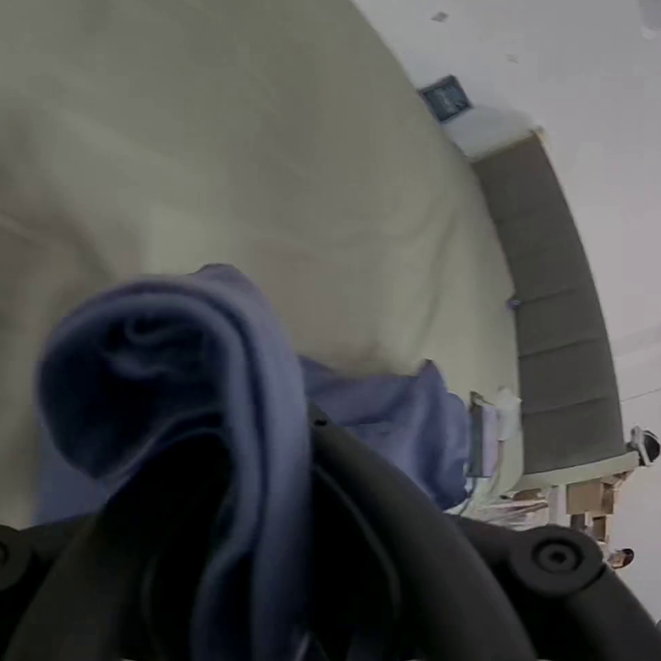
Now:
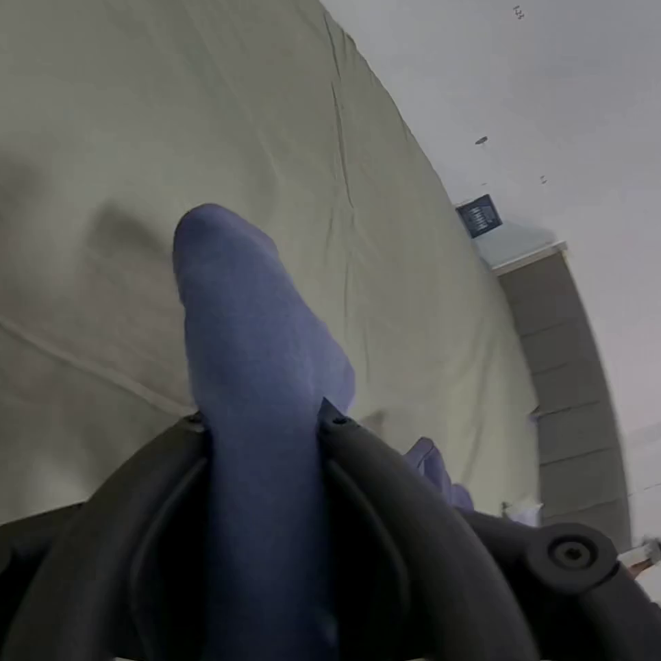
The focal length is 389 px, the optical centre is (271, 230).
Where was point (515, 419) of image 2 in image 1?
[489, 304]
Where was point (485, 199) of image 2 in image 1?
[451, 80]
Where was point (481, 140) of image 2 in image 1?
[439, 16]
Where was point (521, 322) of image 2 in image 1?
[495, 208]
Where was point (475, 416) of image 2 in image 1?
[433, 289]
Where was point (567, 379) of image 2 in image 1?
[546, 265]
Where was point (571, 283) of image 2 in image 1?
[549, 168]
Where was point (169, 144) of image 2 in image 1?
out of view
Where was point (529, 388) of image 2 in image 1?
[505, 274]
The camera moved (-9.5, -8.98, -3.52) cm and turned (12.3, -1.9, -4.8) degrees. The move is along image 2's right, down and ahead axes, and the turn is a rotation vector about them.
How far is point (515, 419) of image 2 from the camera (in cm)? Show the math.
Match in image 1: (489, 304)
Lens distortion: too large to triangulate
Depth by eye: about 80.8 cm
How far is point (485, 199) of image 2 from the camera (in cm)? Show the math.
Match in image 1: (451, 80)
Lens distortion: too large to triangulate
Depth by eye: about 132.6 cm
